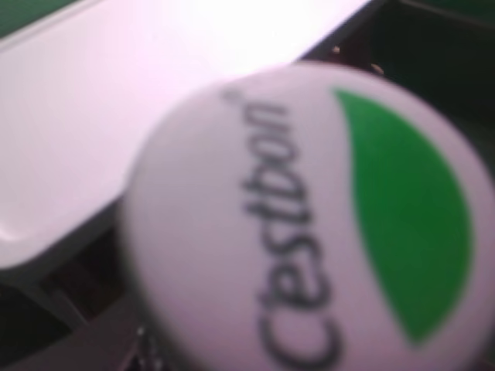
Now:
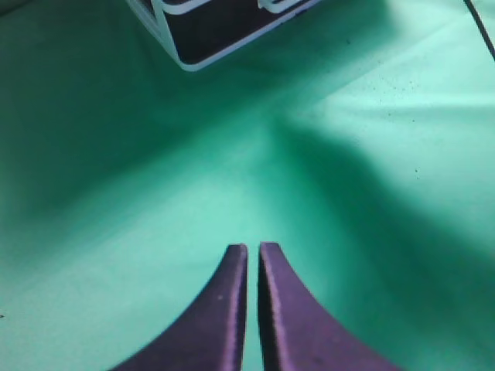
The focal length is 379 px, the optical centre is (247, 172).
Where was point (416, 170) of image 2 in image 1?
out of view
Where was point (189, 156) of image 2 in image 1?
out of view
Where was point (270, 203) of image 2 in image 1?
out of view
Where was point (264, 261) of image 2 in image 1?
on the gripper
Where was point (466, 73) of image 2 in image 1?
out of view
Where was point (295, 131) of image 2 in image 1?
out of view
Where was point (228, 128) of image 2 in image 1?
out of view
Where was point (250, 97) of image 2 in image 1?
out of view
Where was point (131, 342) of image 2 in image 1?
out of view
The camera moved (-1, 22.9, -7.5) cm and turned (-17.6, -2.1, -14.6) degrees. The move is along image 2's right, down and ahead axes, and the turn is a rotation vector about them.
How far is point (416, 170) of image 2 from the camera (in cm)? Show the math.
Same point in image 1: out of view, so can't triangulate
Depth by eye ≈ 43.5 cm
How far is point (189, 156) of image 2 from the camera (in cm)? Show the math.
Same point in image 1: out of view, so can't triangulate
Depth by eye ≈ 45.7 cm
